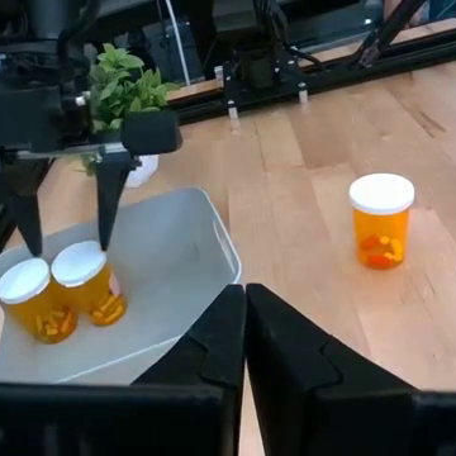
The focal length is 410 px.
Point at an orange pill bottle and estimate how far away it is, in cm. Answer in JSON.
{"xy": [383, 191], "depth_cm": 30.7}
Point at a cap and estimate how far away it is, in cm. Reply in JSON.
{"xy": [22, 284], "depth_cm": 33.4}
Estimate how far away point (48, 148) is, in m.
0.292
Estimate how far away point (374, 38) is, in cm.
56.9
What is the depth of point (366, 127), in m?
0.503
